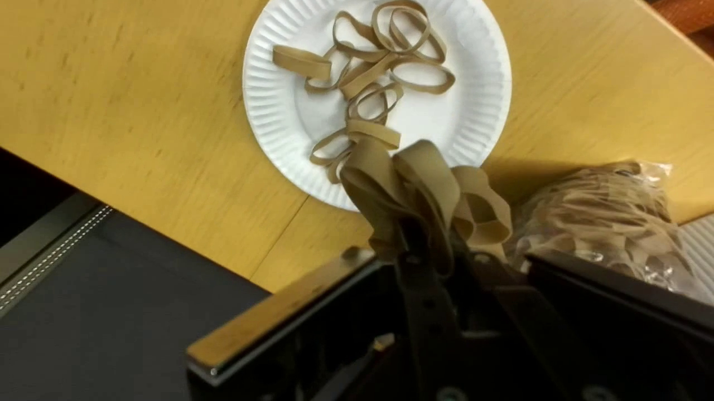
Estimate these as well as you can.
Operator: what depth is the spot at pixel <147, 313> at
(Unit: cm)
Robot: Around 46.9 cm
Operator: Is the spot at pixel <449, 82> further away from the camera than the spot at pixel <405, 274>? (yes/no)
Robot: Yes
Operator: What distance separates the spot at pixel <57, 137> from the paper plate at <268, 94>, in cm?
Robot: Around 24.9 cm
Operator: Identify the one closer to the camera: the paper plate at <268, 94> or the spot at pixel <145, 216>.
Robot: The paper plate at <268, 94>
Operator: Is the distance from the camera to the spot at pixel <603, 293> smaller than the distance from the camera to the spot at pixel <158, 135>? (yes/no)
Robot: Yes
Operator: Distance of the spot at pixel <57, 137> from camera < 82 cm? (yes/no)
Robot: Yes
